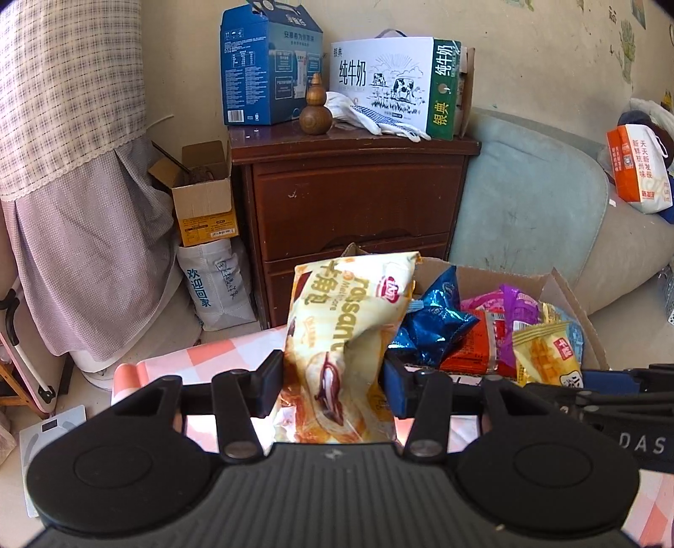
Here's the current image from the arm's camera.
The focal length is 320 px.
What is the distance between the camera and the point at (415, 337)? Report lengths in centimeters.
approx. 29.4 cm
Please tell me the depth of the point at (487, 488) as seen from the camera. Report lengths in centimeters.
approx. 4.4 cm
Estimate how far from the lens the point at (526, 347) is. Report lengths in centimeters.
approx. 15.4 cm
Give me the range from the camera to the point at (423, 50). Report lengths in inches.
approx. 17.2 in
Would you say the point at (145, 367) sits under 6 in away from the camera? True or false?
false
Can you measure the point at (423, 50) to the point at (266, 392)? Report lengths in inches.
approx. 23.5 in
